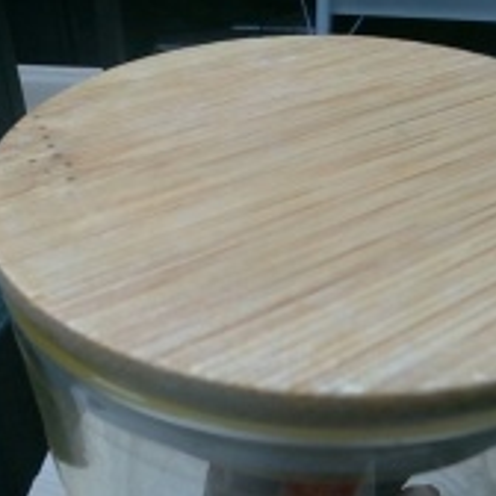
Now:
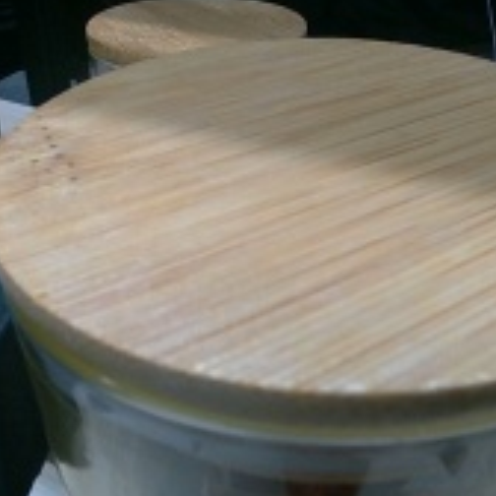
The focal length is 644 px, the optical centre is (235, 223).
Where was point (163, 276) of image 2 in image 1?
moved
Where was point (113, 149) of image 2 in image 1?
moved
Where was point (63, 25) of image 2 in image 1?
out of view
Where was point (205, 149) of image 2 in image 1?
moved
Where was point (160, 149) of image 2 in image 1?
moved
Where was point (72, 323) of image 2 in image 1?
on the gripper
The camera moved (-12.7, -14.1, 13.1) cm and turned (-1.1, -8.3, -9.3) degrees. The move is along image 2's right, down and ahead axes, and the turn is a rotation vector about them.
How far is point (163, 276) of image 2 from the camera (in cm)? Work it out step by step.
Match in image 1: it moved, so can't triangulate
Estimated depth ≈ 5.7 cm
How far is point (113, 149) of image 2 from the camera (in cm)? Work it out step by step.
Match in image 1: it moved, so can't triangulate
Estimated depth ≈ 7.6 cm
